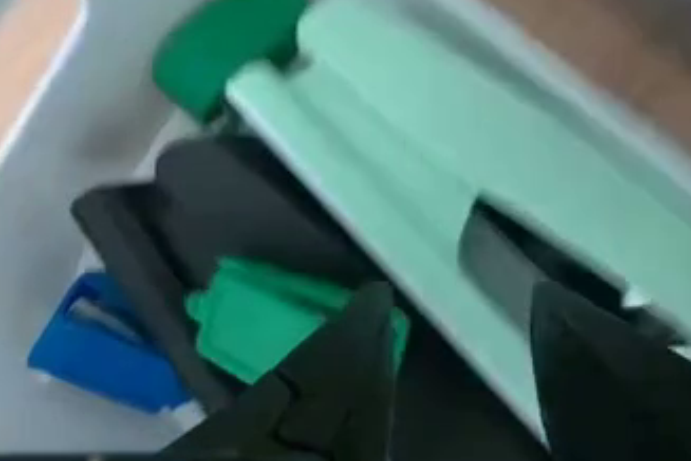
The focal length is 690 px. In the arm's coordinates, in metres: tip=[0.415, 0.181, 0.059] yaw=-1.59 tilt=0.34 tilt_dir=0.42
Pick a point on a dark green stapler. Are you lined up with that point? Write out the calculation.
Dark green stapler: at (241, 307)
Where the gripper would land: (463, 284)
Error right in the image ≈ -0.041 m
Error up in the image ≈ -0.005 m
Image right, in the arm's axes = (cos(yaw), sin(yaw)) = (cos(-1.59), sin(-1.59)) = (-0.019, -1.000)
Image up, in the arm's axes = (-sin(yaw), cos(yaw)) = (1.000, -0.019)
Move = error right * image right + error up * image up = -0.041 * (-0.019, -1.000) + (-0.005) * (1.000, -0.019) = (-0.004, 0.041) m
Target = tip + move = (0.415, 0.181) + (-0.004, 0.041) = (0.411, 0.222) m
Length of the move = sqrt((-0.004)^2 + 0.041^2) = 0.041 m
Lined up (within 0.02 m)? 0.041 >= 0.02, so no
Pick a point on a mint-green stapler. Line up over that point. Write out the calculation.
Mint-green stapler: at (516, 201)
Where the gripper would land: (463, 284)
Error right in the image ≈ 0.010 m
Error up in the image ≈ 0.015 m
Image right, in the arm's axes = (cos(yaw), sin(yaw)) = (cos(-1.59), sin(-1.59)) = (-0.019, -1.000)
Image up, in the arm's axes = (-sin(yaw), cos(yaw)) = (1.000, -0.019)
Move = error right * image right + error up * image up = 0.010 * (-0.019, -1.000) + 0.015 * (1.000, -0.019) = (0.015, -0.010) m
Target = tip + move = (0.415, 0.181) + (0.015, -0.010) = (0.430, 0.171) m
Length of the move = sqrt(0.015^2 + (-0.010)^2) = 0.018 m
Already lined up (within 0.02 m)? 0.018 < 0.02, so yes
